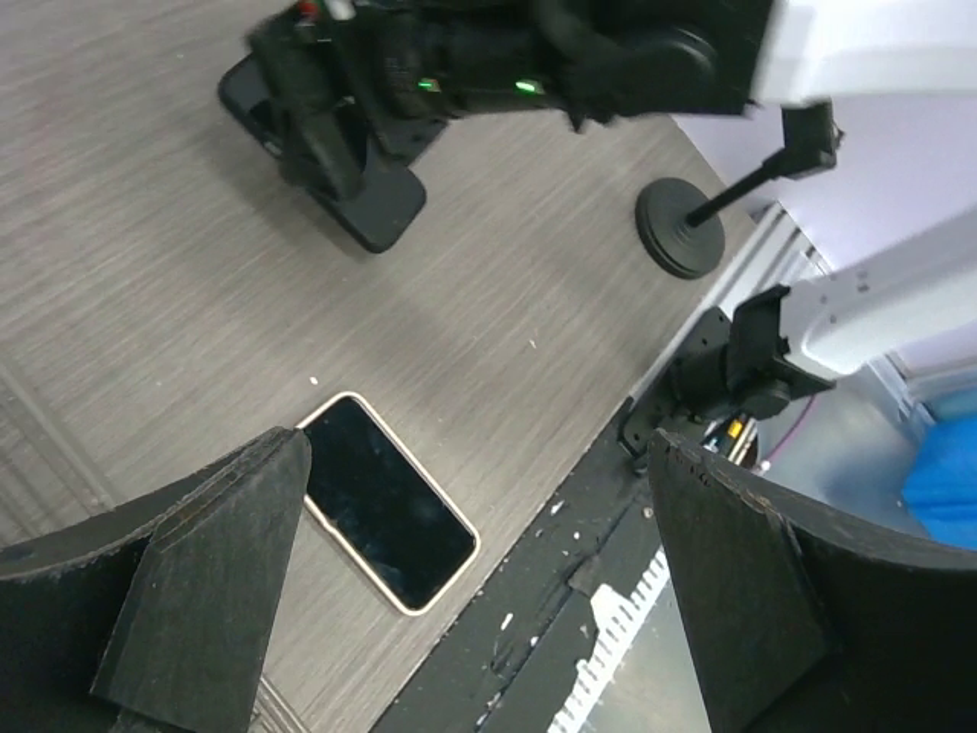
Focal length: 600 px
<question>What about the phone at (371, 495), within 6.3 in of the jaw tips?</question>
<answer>no</answer>
